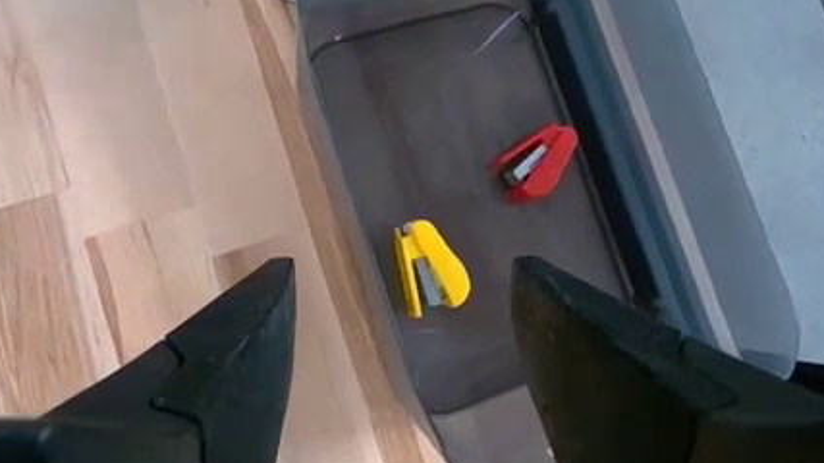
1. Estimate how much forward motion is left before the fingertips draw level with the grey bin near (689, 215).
approximately 14.5 cm
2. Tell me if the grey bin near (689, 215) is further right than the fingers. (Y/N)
Y
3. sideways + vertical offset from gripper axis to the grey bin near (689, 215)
right: 13.2 cm and down: 5.3 cm
